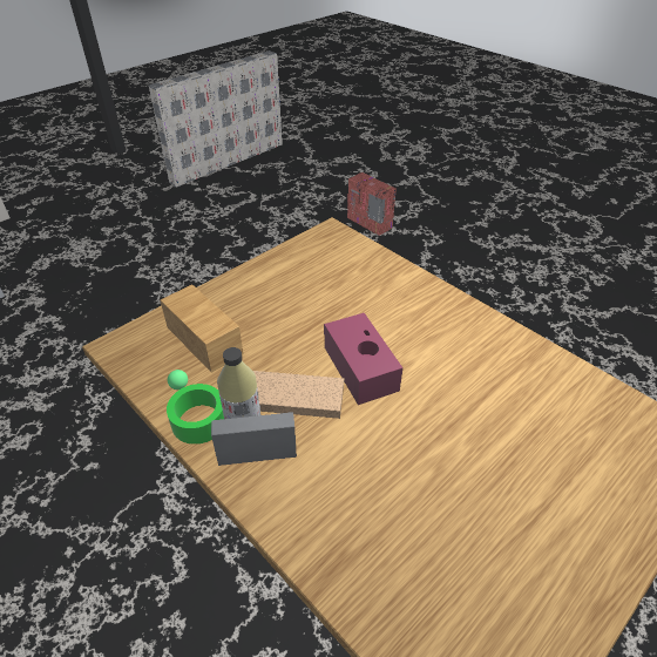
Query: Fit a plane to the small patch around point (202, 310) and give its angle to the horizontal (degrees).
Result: 0
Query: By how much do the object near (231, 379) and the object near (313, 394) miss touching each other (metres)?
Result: 0.016
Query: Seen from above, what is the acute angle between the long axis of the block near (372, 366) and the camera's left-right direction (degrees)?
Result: 67
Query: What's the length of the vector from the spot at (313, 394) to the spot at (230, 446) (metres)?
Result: 0.199
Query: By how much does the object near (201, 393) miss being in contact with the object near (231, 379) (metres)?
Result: 0.007
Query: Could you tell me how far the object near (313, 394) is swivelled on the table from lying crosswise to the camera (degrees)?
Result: 6
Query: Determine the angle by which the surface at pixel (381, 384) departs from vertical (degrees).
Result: 0
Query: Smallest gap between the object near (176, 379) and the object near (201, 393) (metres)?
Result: 0.030
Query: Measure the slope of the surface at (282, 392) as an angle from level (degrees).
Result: 0
